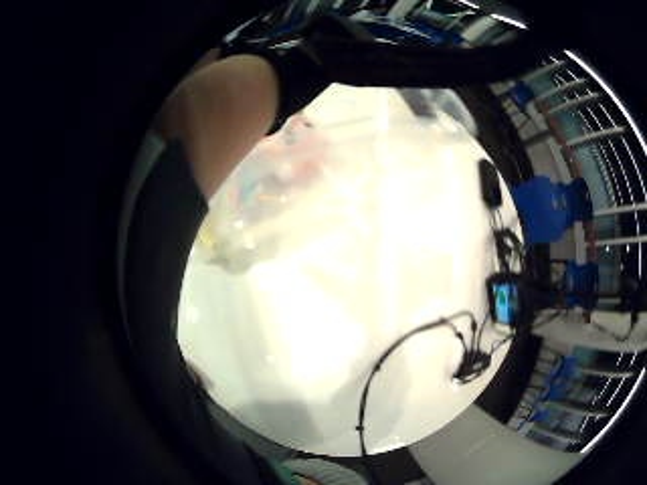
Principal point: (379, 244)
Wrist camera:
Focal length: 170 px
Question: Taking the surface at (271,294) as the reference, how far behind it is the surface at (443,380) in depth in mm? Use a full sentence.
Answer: Compared with the surface at (271,294), the surface at (443,380) is farther from the lens by 59 millimeters.

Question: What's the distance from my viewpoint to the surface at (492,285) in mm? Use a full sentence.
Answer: From the viewpoint of this photo, the surface at (492,285) is 308 millimeters away.

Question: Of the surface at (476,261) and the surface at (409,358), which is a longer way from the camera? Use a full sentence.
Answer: Between the surface at (476,261) and the surface at (409,358), the more distant from the lens is the surface at (476,261).

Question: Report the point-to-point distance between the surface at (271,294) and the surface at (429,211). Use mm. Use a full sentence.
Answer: distance from the surface at (271,294) to the surface at (429,211) is roughly 303 millimeters

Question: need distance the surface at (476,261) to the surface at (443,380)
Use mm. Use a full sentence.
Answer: As the crow flies, the surface at (476,261) to the surface at (443,380) is 281 millimeters.

